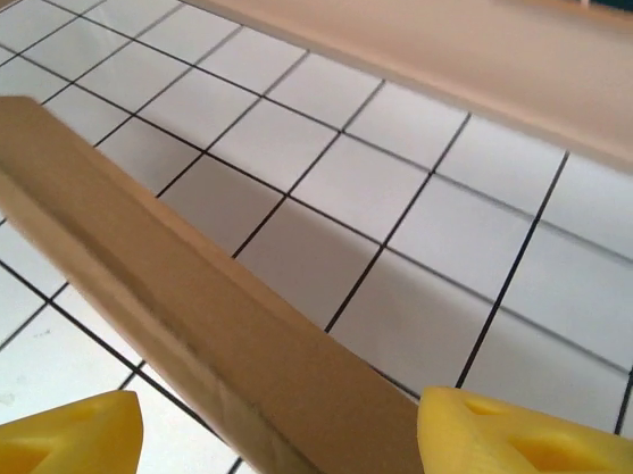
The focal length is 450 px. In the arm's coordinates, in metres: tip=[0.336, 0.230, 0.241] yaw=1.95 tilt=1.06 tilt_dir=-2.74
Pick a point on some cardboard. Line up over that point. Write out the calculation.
Cardboard: at (300, 406)
Going straight down, the gripper lands at: (287, 464)
Error right in the image ≈ 0.004 m
Error up in the image ≈ 0.017 m
Image right, in the arm's axes = (cos(yaw), sin(yaw)) = (cos(1.95), sin(1.95)) = (-0.370, 0.929)
Image up, in the arm's axes = (-sin(yaw), cos(yaw)) = (-0.929, -0.370)
Move = error right × image right + error up × image up = 0.004 × (-0.370, 0.929) + 0.017 × (-0.929, -0.370) = (-0.017, -0.003) m
Goal = tip + move = (0.336, 0.230) + (-0.017, -0.003) = (0.319, 0.227) m
Distance to move = √((-0.017)² + (-0.003)²) = 0.017 m
Already lined up (within 0.02 m)? 0.017 < 0.02, so yes
